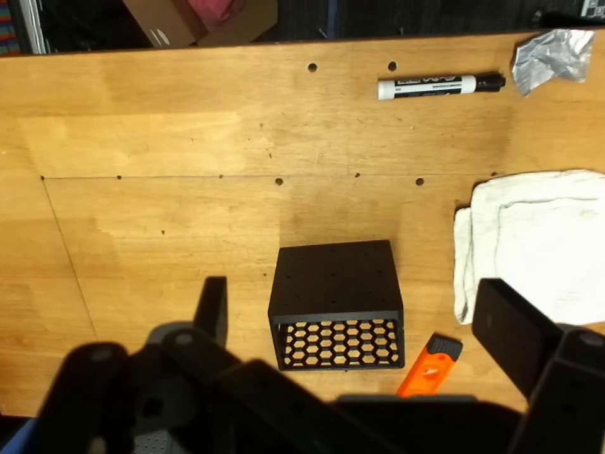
> The spot at pixel (145, 130) is how far from the camera, in cm?
52.3 cm
> Less than 110 cm between the lens and the spot at pixel (12, 363)? Write 1 for yes and 0 for no.
1
> The box at (335, 281) is how far from the camera, in cm?
50.8 cm
> Can you tell how far the spot at pixel (508, 108) is from the camera, in cm?
49.0 cm
> Checking: how far is the spot at pixel (295, 157) from my camera right now, in cm?
52.7 cm
